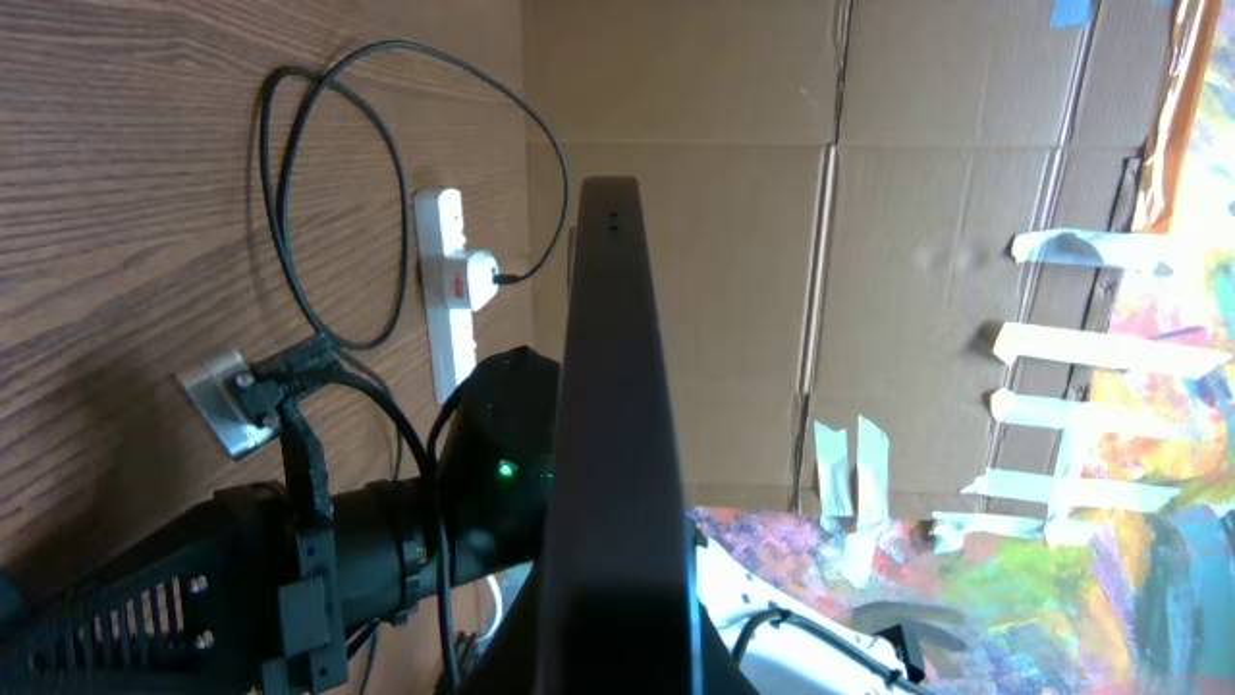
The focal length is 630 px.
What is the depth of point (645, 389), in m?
0.083
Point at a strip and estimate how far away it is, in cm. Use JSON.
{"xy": [1091, 493], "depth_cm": 101.7}
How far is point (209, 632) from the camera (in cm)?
22.6
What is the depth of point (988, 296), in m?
0.925
